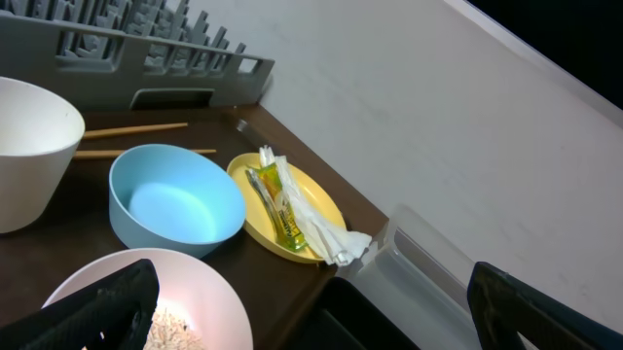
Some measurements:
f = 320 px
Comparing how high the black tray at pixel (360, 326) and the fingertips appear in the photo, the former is lower.
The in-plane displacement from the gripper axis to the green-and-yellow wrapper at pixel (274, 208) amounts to 1.8 in to the left and 5.4 in down.
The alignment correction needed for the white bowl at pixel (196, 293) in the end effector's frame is 3.4 in to the left and 4.3 in down.
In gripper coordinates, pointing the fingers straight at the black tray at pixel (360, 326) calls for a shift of 2.1 in to the right and 8.3 in down.
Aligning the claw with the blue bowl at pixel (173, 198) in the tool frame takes 5.5 in to the left and 3.5 in down.
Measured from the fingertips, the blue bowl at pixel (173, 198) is 10.6 in away.
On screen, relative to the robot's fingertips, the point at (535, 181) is higher.
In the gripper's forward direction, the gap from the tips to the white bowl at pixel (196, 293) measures 4.2 in.
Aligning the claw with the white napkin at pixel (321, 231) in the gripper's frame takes 0.6 in to the right and 6.2 in down.
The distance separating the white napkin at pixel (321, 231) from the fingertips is 11.8 in.
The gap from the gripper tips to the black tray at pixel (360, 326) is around 10.7 in.
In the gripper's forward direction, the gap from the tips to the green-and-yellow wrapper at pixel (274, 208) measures 10.9 in.
